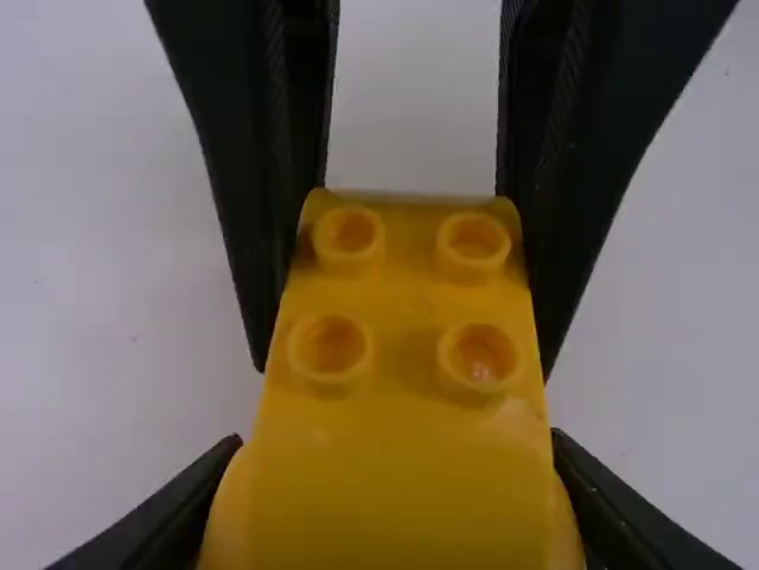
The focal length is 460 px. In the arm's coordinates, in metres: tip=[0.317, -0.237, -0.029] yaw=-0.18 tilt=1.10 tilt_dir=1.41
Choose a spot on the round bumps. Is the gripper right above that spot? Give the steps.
Round bumps: pixel (477, 352)
Where the gripper would land: (392, 457)
Offset right in the image: about 0.013 m
Offset up in the image: about -0.002 m
Image right, in the arm's axes = (cos(yaw), sin(yaw)) = (cos(-0.18), sin(-0.18)) = (0.984, -0.179)
Image up, in the arm's axes = (-sin(yaw), cos(yaw)) = (0.179, 0.984)
Move = offset right * image right + offset up * image up = 0.013 * (0.984, -0.179) + (-0.002) * (0.179, 0.984) = (0.012, -0.004) m
New position = tip + move = (0.317, -0.237) + (0.012, -0.004) = (0.329, -0.241) m
Distance to move = sqrt(0.012^2 + (-0.004)^2) = 0.013 m
Lined up (within 0.02 m)? 0.013 < 0.02, so yes
